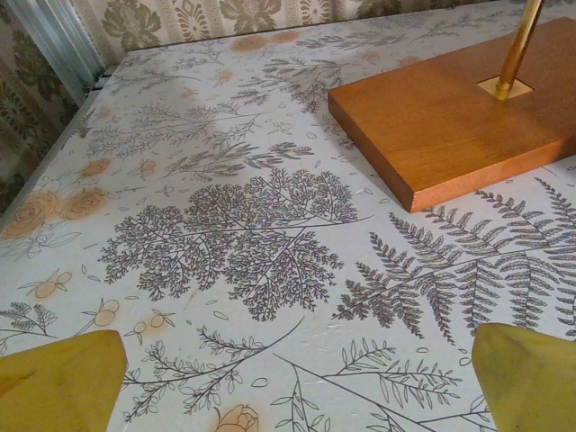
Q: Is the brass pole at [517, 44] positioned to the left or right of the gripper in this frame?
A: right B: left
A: A
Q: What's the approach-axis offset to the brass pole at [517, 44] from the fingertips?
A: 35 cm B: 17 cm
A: B
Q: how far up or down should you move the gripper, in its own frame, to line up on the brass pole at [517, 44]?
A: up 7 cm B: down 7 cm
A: A
